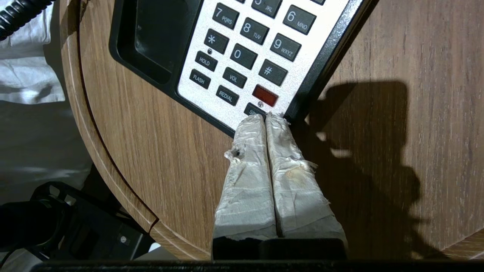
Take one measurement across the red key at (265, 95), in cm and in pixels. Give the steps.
Real size ≈ 1.5 cm
Edge pixels: (254, 89), (276, 102)
Size in the image = sqrt((276 - 254)^2 + (102 - 89)^2) = 26 px
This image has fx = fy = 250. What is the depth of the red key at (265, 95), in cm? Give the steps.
Distance = focal length * real size / size in the image = 250 * 1.5 / 26 = 14.4 cm
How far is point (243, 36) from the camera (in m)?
0.135
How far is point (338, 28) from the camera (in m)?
0.115
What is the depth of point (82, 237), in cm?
47.6
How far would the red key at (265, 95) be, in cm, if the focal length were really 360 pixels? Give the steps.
Distance = focal length * real size / size in the image = 360 * 1.5 / 26 = 20.8 cm
